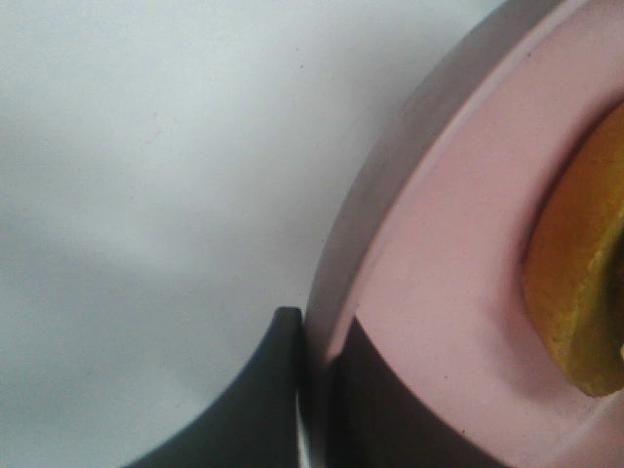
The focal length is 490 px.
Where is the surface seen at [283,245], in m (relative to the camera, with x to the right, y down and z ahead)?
(-0.012, 0.012, 0.195)

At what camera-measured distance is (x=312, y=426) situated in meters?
0.10

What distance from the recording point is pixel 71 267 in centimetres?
15.5

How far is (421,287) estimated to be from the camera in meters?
0.13

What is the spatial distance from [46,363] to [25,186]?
0.06 metres

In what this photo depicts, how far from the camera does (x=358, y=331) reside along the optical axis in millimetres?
103

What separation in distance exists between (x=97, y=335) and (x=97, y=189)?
0.05 meters

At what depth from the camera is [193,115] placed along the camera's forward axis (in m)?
0.16

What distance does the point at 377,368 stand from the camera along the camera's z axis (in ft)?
0.29

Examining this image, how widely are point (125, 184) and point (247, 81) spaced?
0.173ft

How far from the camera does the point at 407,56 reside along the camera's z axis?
194 millimetres

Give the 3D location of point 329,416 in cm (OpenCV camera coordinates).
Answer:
(0.3, 4.0, 9.7)

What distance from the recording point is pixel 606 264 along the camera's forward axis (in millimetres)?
132

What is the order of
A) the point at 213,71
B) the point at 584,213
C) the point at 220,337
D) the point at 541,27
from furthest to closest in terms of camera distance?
the point at 220,337
the point at 213,71
the point at 584,213
the point at 541,27

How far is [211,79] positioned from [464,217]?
91 millimetres

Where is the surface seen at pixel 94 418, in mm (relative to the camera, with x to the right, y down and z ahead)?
(-79, 73, 177)

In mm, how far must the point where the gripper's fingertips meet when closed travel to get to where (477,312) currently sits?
57

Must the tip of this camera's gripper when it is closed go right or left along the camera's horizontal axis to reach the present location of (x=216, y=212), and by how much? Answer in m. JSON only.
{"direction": "left", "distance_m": 0.035}

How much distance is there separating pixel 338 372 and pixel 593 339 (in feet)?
0.30

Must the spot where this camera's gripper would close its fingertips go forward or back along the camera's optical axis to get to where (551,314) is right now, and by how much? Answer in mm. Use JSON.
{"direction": "forward", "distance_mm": 22}

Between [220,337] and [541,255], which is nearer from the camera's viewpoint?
[541,255]

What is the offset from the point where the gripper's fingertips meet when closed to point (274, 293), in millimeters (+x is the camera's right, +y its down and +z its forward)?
(-16, 1, 81)

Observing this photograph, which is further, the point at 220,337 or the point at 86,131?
the point at 220,337

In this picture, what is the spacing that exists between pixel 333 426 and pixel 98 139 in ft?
0.35

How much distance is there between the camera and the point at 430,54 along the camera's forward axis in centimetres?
19.9

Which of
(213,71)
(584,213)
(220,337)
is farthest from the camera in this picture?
(220,337)

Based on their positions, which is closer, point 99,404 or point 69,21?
point 69,21
